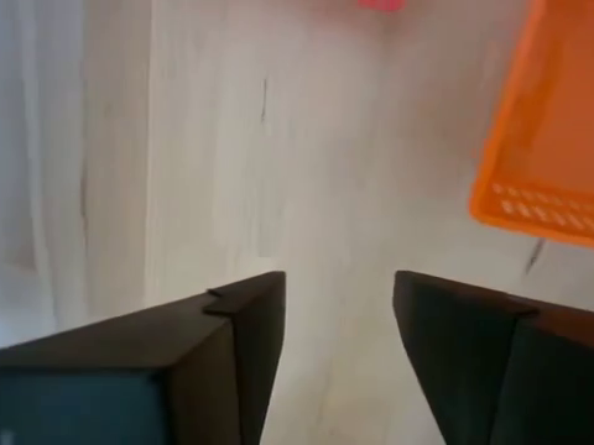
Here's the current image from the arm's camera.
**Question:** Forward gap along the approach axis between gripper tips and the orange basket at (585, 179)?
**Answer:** approximately 0.108 meters

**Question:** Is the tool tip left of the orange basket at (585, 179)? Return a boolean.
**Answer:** true

